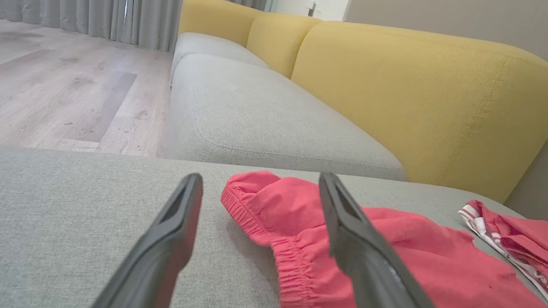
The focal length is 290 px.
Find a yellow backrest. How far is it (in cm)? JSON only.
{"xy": [452, 96], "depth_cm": 70.4}
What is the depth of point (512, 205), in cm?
80.4
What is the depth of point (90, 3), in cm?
291.7
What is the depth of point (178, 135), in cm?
69.1
